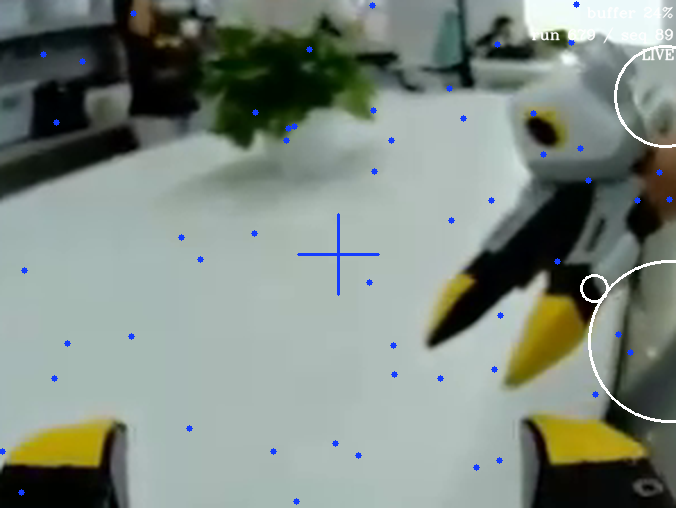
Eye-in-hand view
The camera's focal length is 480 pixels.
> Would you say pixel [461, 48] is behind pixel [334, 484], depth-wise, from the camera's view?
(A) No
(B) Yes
(B) Yes
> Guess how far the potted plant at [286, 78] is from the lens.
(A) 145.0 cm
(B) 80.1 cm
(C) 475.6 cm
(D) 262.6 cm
(B) 80.1 cm
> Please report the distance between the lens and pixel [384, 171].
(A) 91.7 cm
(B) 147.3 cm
(A) 91.7 cm
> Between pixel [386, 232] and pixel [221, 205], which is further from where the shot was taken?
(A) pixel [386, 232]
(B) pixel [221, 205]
(B) pixel [221, 205]
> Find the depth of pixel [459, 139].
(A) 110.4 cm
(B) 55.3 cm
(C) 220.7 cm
(A) 110.4 cm
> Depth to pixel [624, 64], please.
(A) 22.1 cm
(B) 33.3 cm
(A) 22.1 cm
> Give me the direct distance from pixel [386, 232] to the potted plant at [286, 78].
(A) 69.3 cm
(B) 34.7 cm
(B) 34.7 cm
